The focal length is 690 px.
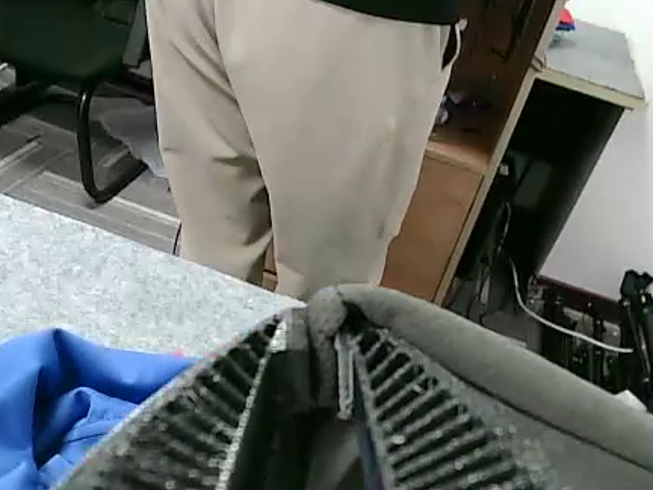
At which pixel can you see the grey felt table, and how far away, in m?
(3, 262), 0.636 m

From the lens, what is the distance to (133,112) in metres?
2.177

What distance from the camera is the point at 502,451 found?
8.9 cm

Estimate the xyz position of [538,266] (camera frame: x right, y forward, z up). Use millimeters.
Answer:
(551, 1778, -57)

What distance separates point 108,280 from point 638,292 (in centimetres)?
136.1

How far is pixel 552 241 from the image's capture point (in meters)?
1.731

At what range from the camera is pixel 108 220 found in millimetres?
1753

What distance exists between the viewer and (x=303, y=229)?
2.832ft

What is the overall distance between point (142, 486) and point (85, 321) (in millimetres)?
537

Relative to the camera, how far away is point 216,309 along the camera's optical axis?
0.628 meters

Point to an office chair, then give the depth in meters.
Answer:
(30, 17), 1.815 meters

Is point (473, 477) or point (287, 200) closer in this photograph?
point (473, 477)

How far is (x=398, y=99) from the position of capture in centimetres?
73.5

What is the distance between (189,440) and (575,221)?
67.52 inches

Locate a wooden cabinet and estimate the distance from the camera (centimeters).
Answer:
(457, 200), 132.6 centimeters

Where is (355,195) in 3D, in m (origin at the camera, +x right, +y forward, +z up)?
(0.035, 0.813, 0.058)

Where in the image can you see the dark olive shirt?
(606, 457)

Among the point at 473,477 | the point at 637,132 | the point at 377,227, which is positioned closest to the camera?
the point at 473,477

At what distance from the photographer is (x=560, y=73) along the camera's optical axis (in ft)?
4.352

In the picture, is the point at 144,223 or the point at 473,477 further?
the point at 144,223

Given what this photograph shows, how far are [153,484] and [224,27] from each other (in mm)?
708
